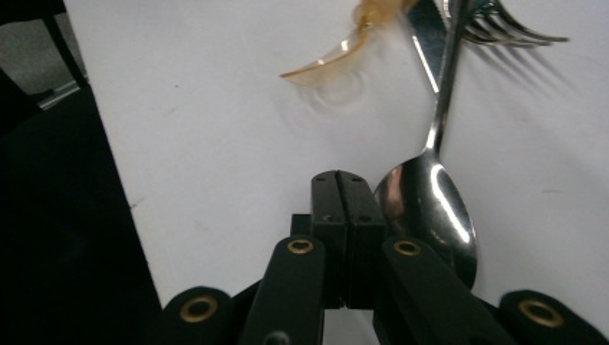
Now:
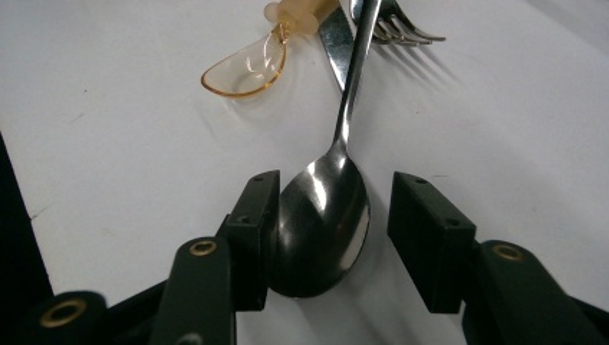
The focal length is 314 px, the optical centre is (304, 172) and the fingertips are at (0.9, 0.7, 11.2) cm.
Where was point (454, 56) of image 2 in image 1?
[567, 58]
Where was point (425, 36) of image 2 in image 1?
[541, 36]
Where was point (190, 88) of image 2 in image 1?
[276, 85]
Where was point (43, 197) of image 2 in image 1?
[141, 188]
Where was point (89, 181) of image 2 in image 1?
[182, 175]
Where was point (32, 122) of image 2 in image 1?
[130, 116]
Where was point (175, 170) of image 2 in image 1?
[264, 168]
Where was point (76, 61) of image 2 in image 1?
[168, 57]
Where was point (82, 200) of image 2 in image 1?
[176, 193]
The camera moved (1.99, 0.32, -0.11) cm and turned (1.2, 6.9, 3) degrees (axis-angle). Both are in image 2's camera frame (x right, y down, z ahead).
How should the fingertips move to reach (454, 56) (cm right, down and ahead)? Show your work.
In image 1: (567, 58)
Lens distortion: small
With the camera's turn undone = (567, 58) rotated by (-1.2, -6.9, -3) degrees = (501, 63)
Parallax in x = 501 - 454 = 47 px
Pixels from centre = 501 - 304 = 197 px
Depth = (focal length × move right - pixels from centre × move ahead) / parallax = (314 × 1.99 - 197 × (-0.11)) / 47 = (624.86 - (-21.67)) / 47 = 646.53 / 47 = 13.8 cm
Right of the camera = (x - centre x) × depth / focal length = (454 - 304) × 13.8 / 314 = 6.6 cm
Down from the camera = (y - centre y) × depth / focal length = (56 - 172) × 13.8 / 314 = -5.1 cm
Offset = (right, down, depth) - fingertips = (6.6, -5.1, 13.8) - (0.9, 0.7, 11.2) = (5.7, -5.8, 2.6) cm
If I closed now, would that point be between the fingertips? no
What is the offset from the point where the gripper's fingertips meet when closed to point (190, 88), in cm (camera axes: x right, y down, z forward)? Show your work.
In image 1: (276, 85)
Lens distortion: small
With the camera's turn undone = (276, 85) rotated by (-1.2, -6.9, -3) degrees = (233, 93)
Parallax in x = 233 - 190 = 43 px
Pixels from centre = 233 - 304 = -71 px
Depth = (focal length × move right - pixels from centre × move ahead) / parallax = (314 × 1.99 - (-71) × (-0.11)) / 43 = (624.86 - 7.81) / 43 = 617.05 / 43 = 14.3 cm
Right of the camera = (x - centre x) × depth / focal length = (190 - 304) × 14.3 / 314 = -5.2 cm
Down from the camera = (y - centre y) × depth / focal length = (88 - 172) × 14.3 / 314 = -3.8 cm
Offset = (right, down, depth) - fingertips = (-5.2, -3.8, 14.3) - (0.9, 0.7, 11.2) = (-6.1, -4.5, 3.1) cm
If I closed now, would that point be between the fingertips? no
